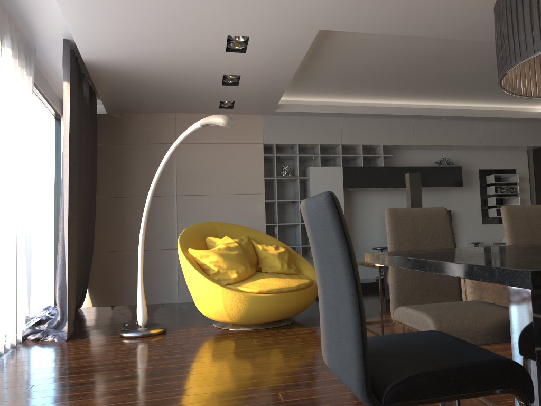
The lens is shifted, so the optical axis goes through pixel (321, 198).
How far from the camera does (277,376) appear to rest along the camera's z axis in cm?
279

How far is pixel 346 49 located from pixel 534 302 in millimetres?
3760

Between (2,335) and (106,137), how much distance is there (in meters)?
3.18

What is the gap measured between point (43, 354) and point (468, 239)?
19.8 ft

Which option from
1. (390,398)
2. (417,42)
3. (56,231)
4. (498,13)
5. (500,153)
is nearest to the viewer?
(390,398)

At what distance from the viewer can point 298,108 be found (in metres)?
6.38

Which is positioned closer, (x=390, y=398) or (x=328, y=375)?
(x=390, y=398)

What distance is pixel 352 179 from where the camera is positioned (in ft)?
22.1

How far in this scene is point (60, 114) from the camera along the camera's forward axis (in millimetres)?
6081

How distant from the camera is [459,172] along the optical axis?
7156 mm

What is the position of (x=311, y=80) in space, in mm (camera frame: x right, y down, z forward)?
(-122, -1433, 5635)

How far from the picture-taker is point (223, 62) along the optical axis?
4.44 meters

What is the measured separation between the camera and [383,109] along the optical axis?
6.69m

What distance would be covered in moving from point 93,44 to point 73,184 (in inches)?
51.8

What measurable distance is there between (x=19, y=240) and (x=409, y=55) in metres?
4.11

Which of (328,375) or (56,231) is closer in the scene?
(328,375)

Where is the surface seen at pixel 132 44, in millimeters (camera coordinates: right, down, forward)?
(-1607, -1309, 3960)

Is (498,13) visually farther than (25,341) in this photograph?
No

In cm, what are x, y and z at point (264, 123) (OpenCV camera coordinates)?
(-80, -104, 647)

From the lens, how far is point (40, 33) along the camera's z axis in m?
4.10

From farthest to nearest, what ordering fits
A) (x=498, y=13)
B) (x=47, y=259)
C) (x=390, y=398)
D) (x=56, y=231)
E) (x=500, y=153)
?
(x=500, y=153), (x=56, y=231), (x=47, y=259), (x=498, y=13), (x=390, y=398)

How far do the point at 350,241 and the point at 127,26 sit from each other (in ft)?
10.6

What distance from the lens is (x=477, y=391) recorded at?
4.11ft
